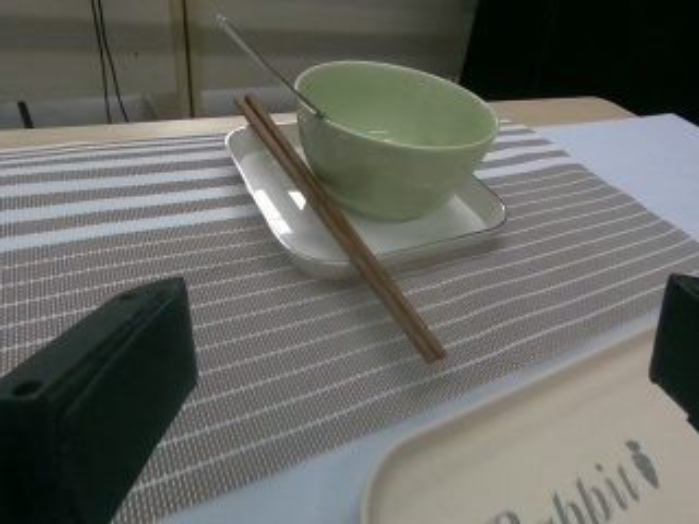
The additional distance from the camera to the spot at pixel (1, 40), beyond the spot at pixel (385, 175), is 803 mm.
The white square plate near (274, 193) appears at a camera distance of 302 mm.
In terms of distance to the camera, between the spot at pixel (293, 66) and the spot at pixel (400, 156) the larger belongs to the spot at pixel (293, 66).
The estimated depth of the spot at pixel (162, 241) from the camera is 256 mm.
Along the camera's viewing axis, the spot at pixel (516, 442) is 189 mm out.
